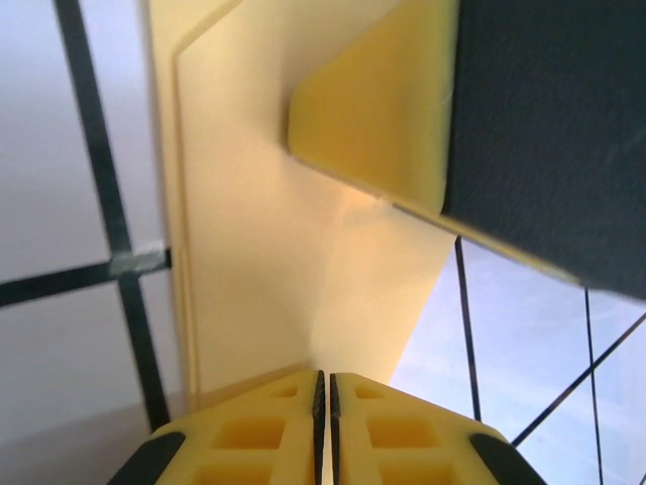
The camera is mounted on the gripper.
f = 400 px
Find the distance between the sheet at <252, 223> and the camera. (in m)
0.088 meters from the camera.
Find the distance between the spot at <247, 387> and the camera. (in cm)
8.8 centimeters, roughly.
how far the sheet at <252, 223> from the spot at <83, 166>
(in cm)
That's roughly 3.4 centimeters.
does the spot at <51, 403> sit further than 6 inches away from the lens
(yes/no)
No
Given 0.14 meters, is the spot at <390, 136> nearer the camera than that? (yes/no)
Yes
